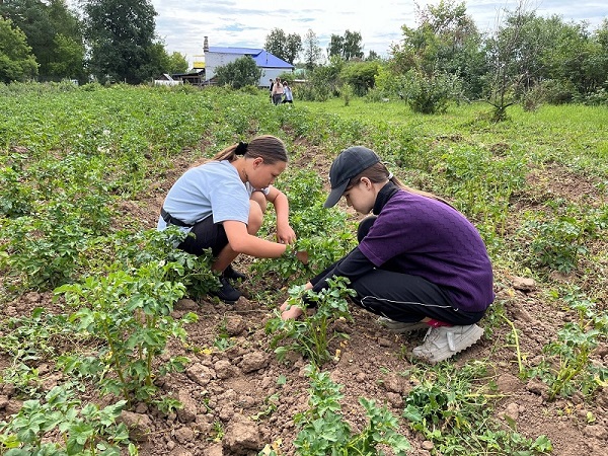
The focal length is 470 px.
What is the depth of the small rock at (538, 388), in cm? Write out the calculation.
Endpoints: (527, 383), (547, 391)
Actual size ≈ 11.1 cm
Size in pixels = √((547 - 527)² + (391 - 383)²) = 22 px
Distance = focal length · actual size / size in pixels = 470 · 11.1 / 22 = 237.1 cm
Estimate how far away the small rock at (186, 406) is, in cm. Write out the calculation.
Endpoints: (184, 390), (184, 422)
Actual size ≈ 15.6 cm
Size in pixels = 422 - 390 = 32 px
Distance = focal length · actual size / size in pixels = 470 · 15.6 / 32 = 229.1 cm
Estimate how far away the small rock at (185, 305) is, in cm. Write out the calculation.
Endpoints: (174, 306), (198, 306)
Actual size ≈ 15.9 cm
Size in pixels = 198 - 174 = 24 px
Distance = focal length · actual size / size in pixels = 470 · 15.9 / 24 = 311.4 cm
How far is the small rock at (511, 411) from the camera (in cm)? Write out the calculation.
Endpoints: (513, 402), (513, 420)
Actual size ≈ 8.8 cm
Size in pixels = 420 - 402 = 18 px
Distance = focal length · actual size / size in pixels = 470 · 8.8 / 18 = 229.8 cm
